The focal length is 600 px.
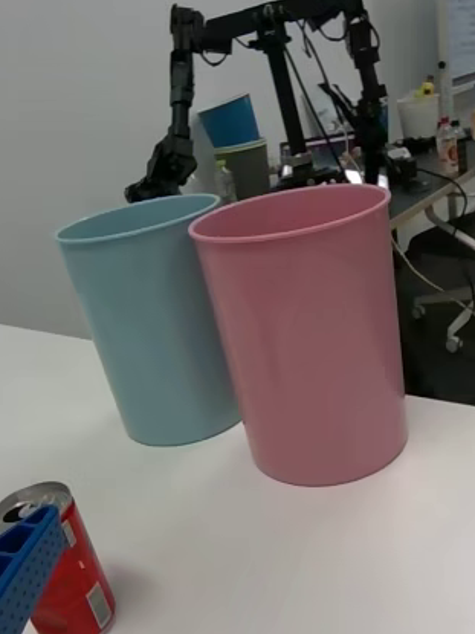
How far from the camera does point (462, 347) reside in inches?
99.69

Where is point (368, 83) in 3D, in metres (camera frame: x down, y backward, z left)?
(-0.423, -1.091, -0.239)

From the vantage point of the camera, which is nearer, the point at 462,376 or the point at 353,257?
the point at 353,257

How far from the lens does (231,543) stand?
46.1cm

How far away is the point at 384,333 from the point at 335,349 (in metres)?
0.05

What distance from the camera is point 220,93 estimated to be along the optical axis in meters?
2.33

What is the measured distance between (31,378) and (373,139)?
2.325 ft

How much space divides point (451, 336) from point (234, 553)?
2252 mm

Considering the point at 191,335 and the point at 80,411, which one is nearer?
the point at 191,335

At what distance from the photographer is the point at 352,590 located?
0.39 m

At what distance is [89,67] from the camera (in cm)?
190.3

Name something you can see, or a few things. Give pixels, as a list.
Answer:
- can (57,570)

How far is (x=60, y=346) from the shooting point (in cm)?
95.5

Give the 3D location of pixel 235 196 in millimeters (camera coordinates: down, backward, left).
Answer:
(-436, -2210, 2)

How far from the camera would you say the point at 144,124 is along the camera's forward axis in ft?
6.80

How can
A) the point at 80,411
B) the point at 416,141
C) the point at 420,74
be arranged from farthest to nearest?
1. the point at 420,74
2. the point at 416,141
3. the point at 80,411

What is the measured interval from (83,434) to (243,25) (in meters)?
0.73

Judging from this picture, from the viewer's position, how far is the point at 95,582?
0.40 m
